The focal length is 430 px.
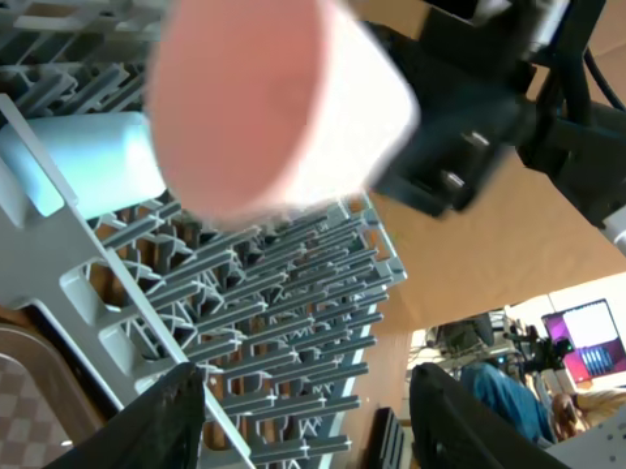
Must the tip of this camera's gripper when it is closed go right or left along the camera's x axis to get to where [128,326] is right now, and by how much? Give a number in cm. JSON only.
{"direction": "left", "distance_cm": 11.5}

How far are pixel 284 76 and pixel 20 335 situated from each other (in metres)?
0.250

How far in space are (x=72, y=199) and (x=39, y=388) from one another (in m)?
0.132

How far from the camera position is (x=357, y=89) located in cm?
12.1

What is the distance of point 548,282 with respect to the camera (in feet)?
2.867

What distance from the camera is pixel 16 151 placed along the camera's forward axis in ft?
0.783

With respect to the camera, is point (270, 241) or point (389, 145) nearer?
point (389, 145)

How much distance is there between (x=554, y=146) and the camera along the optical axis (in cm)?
25.2

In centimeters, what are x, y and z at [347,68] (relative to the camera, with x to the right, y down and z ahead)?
(0.9, -4.4, 11.2)

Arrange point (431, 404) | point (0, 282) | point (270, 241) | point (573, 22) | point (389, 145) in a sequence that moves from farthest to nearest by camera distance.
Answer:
point (270, 241)
point (0, 282)
point (573, 22)
point (389, 145)
point (431, 404)

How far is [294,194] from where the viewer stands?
0.387 ft

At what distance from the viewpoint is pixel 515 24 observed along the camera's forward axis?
0.194 m

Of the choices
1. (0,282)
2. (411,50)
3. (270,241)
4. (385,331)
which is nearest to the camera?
(411,50)

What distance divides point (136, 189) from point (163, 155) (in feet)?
0.481

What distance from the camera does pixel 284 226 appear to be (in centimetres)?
57.7

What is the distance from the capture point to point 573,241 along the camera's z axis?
82.8cm

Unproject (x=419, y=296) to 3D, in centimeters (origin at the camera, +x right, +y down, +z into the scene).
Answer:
(24.5, 14.3, 98.0)

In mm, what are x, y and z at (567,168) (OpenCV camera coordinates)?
(152, -39, 253)

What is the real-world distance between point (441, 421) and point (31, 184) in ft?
0.842

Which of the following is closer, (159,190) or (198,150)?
(198,150)

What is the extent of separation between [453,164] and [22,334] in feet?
0.882

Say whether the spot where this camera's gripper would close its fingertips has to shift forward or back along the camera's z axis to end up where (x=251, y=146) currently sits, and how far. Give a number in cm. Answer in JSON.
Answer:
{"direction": "forward", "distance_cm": 2.3}

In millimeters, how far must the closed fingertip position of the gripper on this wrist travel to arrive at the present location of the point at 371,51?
95

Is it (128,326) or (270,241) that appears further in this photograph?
(270,241)

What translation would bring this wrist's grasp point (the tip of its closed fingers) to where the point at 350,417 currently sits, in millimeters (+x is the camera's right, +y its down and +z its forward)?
(53, 221, 494)

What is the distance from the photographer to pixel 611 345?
8.743 feet

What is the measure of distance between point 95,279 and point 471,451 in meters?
0.306
